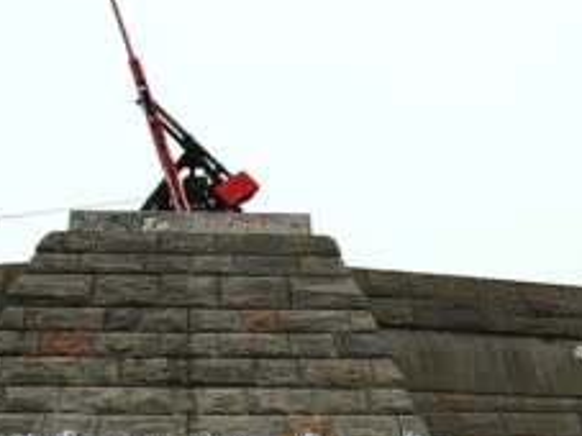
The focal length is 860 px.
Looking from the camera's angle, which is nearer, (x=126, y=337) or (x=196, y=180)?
(x=126, y=337)

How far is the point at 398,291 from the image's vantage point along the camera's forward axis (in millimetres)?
12351

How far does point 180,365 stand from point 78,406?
1.25m

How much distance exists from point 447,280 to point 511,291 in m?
1.01

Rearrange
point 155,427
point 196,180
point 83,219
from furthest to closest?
1. point 196,180
2. point 83,219
3. point 155,427

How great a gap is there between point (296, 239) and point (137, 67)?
677 centimetres

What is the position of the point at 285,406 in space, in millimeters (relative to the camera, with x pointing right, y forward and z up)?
(-63, 9237, -2054)

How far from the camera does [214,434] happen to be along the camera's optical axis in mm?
8830

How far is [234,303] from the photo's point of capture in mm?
10409

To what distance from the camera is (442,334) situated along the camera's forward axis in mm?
12158

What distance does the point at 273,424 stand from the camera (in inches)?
356

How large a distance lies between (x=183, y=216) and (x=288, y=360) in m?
2.88

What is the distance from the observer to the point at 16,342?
9479 mm

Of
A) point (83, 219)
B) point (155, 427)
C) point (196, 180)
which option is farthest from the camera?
point (196, 180)

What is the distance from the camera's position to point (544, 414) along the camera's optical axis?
11720 millimetres

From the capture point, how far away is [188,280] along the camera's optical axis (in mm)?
10664

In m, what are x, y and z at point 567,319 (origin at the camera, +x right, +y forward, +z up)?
(4.05, 12.91, -1.51)

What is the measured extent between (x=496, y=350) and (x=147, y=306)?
5099 mm

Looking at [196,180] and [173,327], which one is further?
[196,180]

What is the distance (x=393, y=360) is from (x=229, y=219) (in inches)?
115

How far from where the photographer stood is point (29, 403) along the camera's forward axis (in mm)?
8860

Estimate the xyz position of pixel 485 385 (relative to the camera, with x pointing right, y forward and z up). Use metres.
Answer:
(2.64, 11.79, -2.30)

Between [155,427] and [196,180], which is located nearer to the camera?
[155,427]
